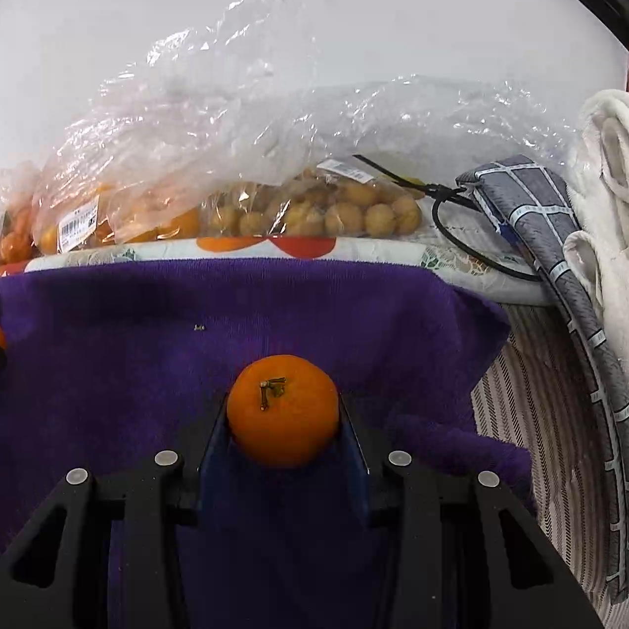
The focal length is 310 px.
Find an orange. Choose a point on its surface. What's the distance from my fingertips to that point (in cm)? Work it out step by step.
Where the fingertips would meet: pixel (285, 406), depth ≈ 12.9 cm
Orange: pixel (286, 433), depth ≈ 9.3 cm
Forward = object depth - fingertip depth = 9.3 - 12.9 = -3.6 cm
Right of the fingertips ≈ 0.0 cm
Down from the fingertips ≈ -0.1 cm
Distance = √(forward² + right² + down²) = √((-3.6)² + 0.0² + (-0.1)²) = 3.6 cm
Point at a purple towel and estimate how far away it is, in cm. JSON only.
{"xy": [110, 364], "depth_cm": 15.3}
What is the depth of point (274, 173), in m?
0.183
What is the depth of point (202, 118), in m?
0.183
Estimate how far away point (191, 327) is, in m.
0.162
